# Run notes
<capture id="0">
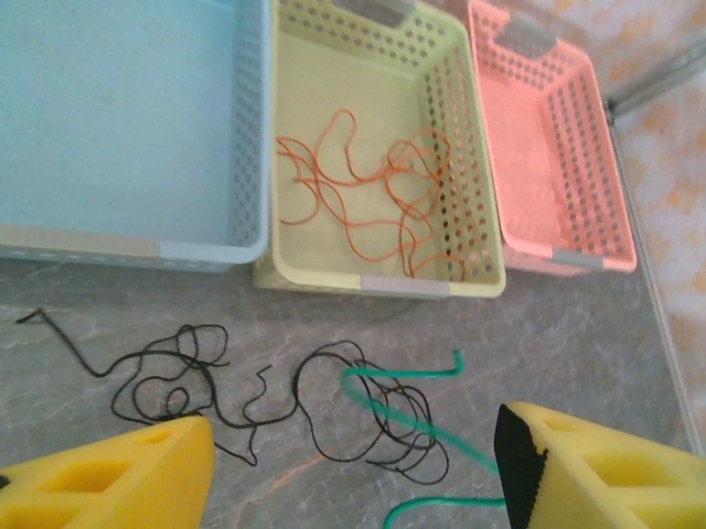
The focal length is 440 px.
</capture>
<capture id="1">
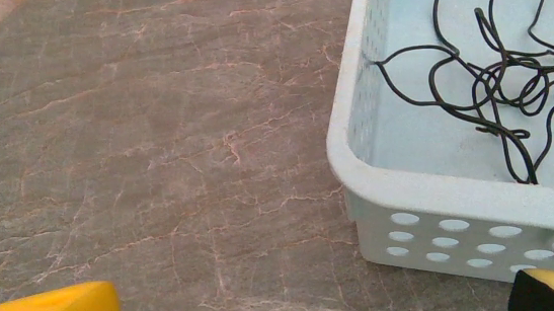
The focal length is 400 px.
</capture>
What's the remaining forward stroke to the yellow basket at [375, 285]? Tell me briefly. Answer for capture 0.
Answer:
Approx. 0.204 m.
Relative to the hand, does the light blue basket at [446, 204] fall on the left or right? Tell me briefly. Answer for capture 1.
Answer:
Right, that's it.
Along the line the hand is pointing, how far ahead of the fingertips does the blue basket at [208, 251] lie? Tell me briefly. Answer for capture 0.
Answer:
0.167 m in the pointing direction.
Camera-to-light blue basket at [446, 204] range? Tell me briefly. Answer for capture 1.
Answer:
Looks like 0.095 m.
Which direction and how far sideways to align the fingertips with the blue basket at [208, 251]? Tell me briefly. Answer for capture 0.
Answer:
Just about 0.087 m left.
